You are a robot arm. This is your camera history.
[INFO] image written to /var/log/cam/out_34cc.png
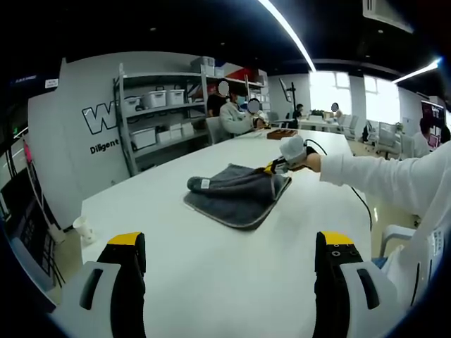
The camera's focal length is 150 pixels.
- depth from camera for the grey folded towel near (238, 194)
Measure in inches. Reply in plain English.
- 21 inches or so.
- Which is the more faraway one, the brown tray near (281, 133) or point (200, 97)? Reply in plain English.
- Point (200, 97) is farther.
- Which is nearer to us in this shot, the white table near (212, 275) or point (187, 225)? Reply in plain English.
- The white table near (212, 275) sits closer.
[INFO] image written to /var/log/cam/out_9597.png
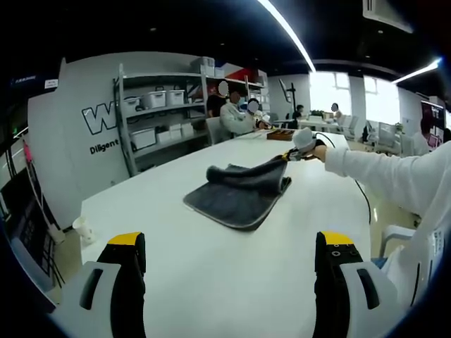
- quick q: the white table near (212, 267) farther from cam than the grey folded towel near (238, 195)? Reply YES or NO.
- NO
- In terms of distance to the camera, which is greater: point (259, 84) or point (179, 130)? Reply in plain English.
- The more distant is point (259, 84).
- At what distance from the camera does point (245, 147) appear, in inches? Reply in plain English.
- About 48 inches.
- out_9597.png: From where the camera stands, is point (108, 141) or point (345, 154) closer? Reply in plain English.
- I'd say point (345, 154).
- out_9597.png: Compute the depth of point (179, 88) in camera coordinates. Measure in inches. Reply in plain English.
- Its depth is about 106 inches.
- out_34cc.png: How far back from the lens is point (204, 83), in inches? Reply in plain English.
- The depth is 93 inches.
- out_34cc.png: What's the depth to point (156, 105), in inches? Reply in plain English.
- 71 inches, roughly.
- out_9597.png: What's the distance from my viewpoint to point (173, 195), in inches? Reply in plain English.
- Roughly 23 inches from the viewpoint.
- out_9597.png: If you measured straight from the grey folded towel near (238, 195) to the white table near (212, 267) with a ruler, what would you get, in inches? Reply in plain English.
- ~12 inches
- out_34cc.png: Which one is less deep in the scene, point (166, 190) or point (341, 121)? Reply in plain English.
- Point (166, 190).
